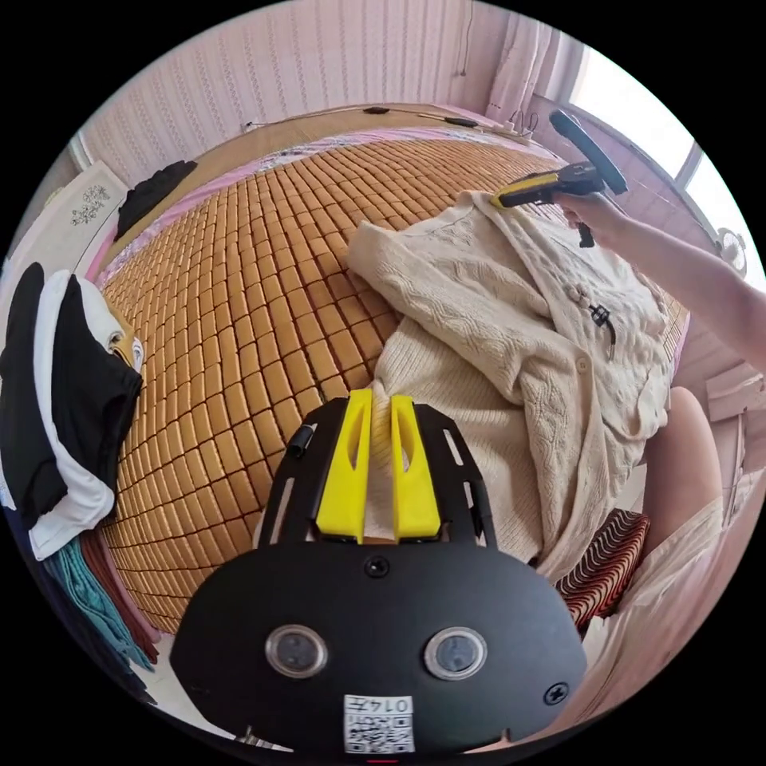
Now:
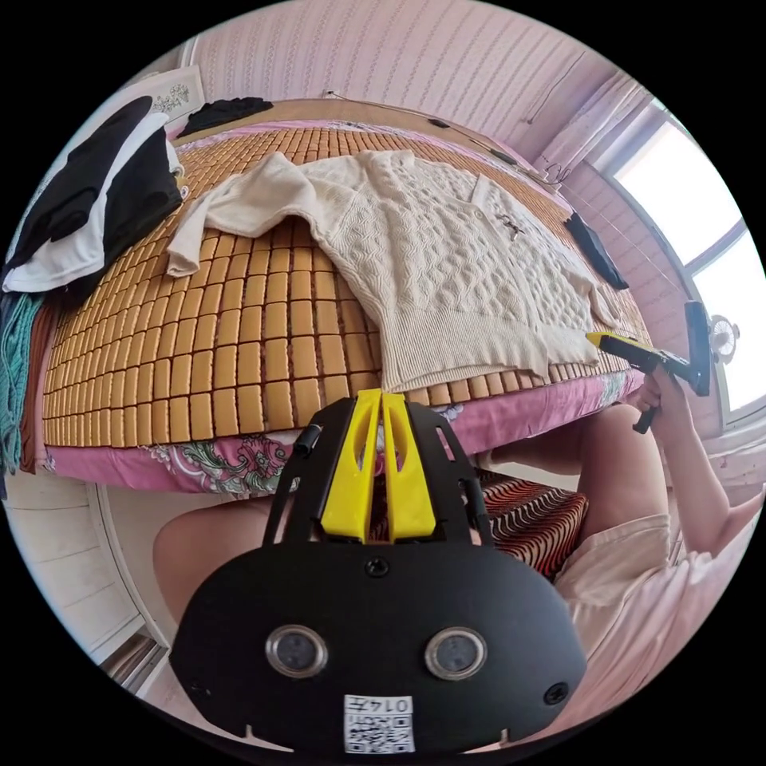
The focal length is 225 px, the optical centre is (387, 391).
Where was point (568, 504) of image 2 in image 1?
[632, 533]
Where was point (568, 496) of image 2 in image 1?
[632, 521]
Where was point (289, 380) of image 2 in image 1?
hidden
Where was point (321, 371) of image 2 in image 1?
hidden
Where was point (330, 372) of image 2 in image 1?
hidden
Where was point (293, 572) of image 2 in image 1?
on the gripper
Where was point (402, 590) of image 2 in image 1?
on the gripper
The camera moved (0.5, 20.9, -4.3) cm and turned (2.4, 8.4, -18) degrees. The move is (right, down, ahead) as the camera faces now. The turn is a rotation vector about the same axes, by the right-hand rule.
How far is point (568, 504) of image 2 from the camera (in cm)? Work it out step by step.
Match in image 1: (632, 533)
Lens distortion: too large to triangulate
Estimated depth: about 29.7 cm
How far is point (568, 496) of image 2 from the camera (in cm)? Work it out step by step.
Match in image 1: (632, 521)
Lens distortion: too large to triangulate
Estimated depth: about 31.4 cm
